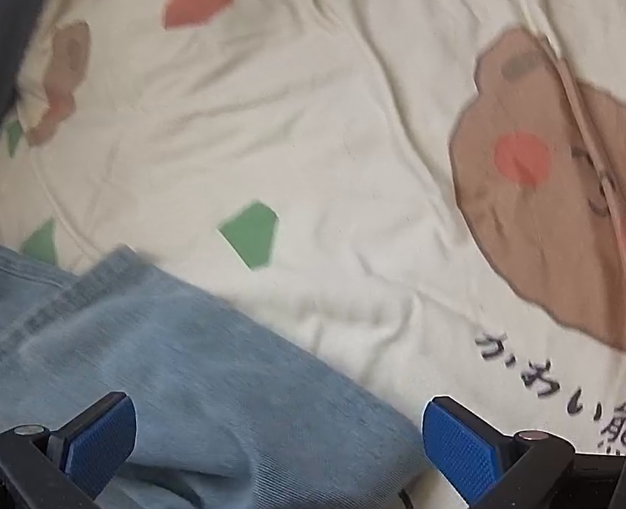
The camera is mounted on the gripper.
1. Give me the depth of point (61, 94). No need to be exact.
0.51 m.
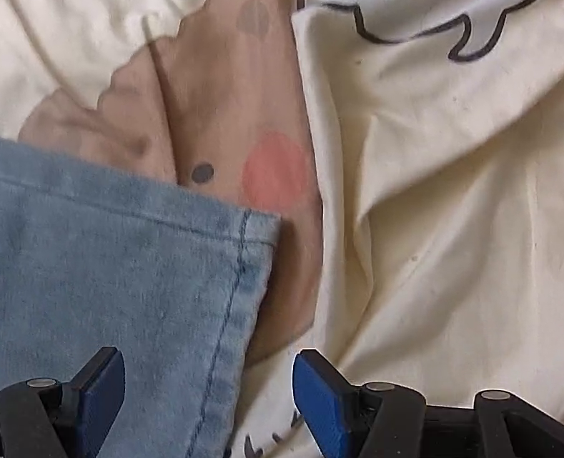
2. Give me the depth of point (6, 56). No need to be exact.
0.29 m.
